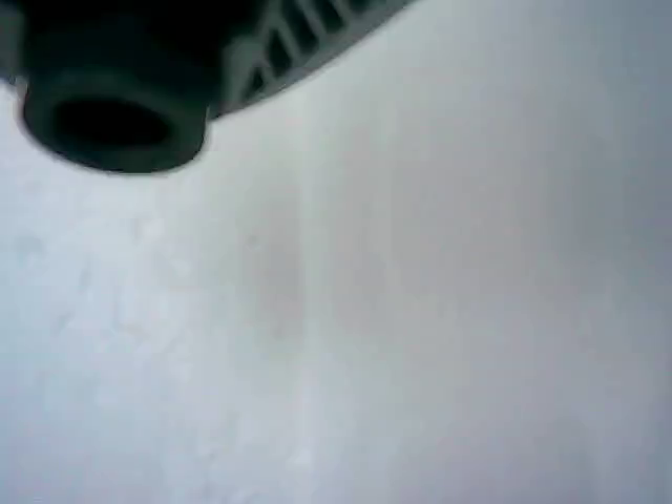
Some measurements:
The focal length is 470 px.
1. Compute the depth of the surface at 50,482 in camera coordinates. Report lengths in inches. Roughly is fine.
Around 8 in.
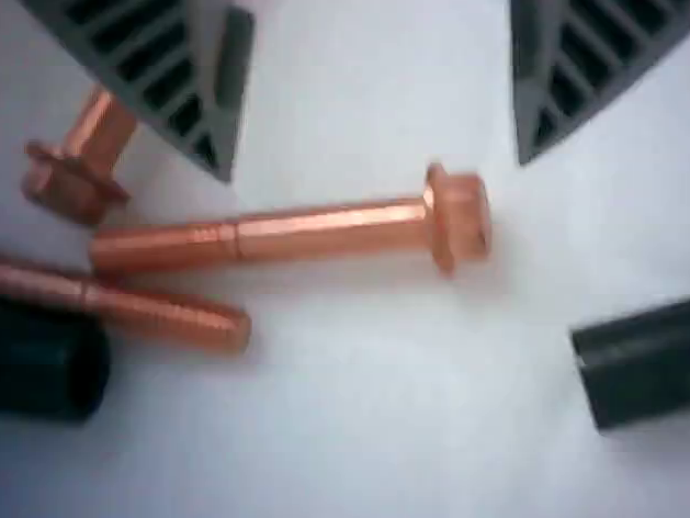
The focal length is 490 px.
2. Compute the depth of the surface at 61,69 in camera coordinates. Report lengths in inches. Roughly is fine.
Around 7 in.
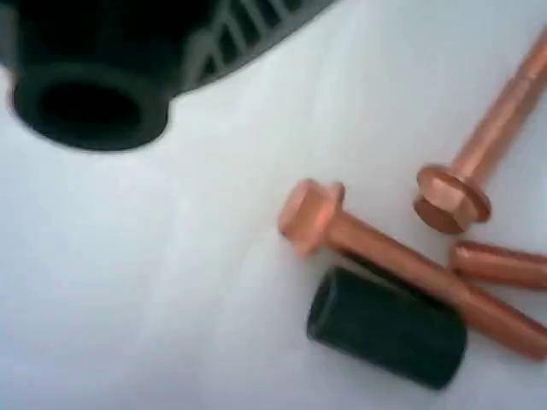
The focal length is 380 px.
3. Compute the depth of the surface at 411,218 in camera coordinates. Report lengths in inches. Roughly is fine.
Around 9 in.
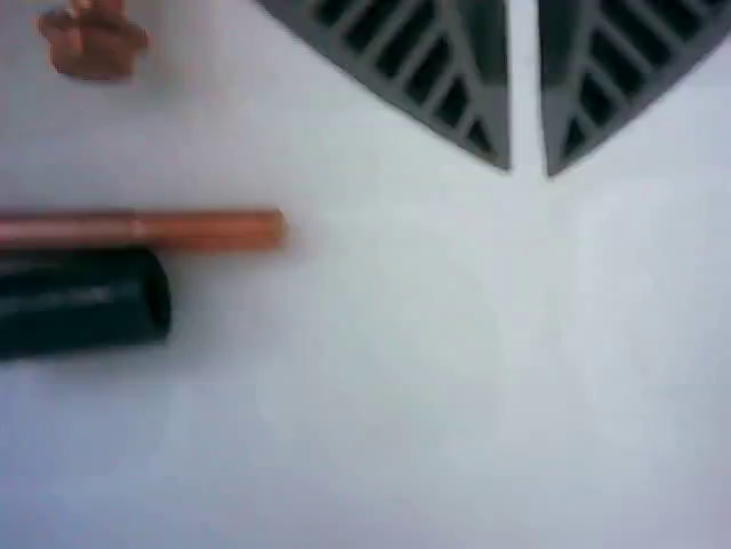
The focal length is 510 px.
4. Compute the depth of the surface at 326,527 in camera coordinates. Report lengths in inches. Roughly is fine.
Around 9 in.
